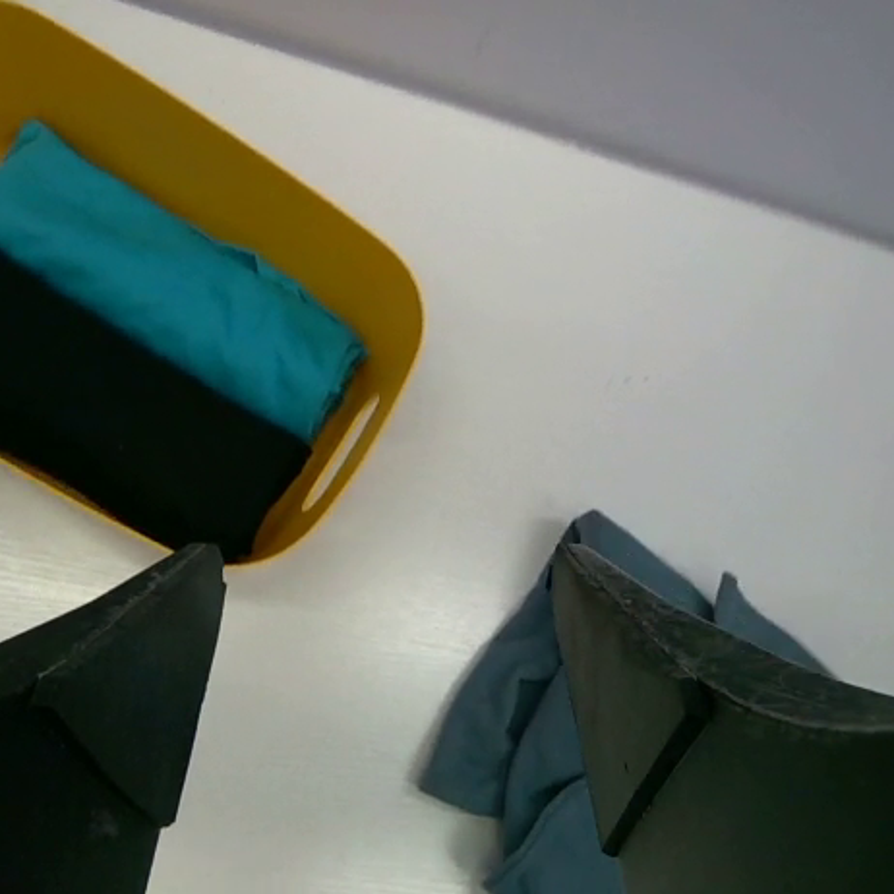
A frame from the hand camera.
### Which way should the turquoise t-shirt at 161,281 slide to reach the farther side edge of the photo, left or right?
Right

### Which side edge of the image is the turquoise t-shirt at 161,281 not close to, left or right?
Right

